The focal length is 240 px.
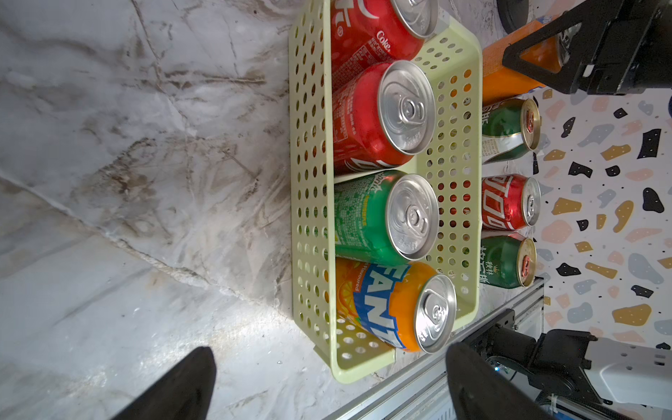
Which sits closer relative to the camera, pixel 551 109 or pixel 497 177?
pixel 497 177

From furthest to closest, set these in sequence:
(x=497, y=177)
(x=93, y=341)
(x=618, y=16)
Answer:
(x=497, y=177)
(x=618, y=16)
(x=93, y=341)

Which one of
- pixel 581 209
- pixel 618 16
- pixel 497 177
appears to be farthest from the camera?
pixel 581 209

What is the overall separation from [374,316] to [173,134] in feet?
0.65

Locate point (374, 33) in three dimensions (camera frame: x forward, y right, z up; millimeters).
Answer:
(166, 26, 110)

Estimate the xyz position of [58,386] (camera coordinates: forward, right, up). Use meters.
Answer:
(0.143, -0.177, -0.105)

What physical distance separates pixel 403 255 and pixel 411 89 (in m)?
0.10

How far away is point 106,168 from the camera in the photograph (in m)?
0.16

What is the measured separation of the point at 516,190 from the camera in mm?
283

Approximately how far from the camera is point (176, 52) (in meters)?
0.18

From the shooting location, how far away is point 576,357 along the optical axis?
35.5 cm

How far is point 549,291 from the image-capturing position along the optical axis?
2.172 feet

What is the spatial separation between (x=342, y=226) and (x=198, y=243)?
11.7 centimetres

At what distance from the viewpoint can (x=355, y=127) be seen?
15.7 cm

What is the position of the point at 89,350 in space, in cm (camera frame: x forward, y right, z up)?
(15.2, -16.5, -8.7)

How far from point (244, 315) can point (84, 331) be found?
104 mm

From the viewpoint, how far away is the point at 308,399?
0.811 ft

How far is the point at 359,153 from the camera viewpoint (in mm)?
169

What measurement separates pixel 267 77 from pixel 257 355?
0.24 meters

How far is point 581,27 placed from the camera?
20.5 centimetres

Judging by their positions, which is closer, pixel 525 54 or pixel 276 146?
pixel 276 146

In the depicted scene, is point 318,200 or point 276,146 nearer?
point 318,200

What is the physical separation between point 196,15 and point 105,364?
25.0cm
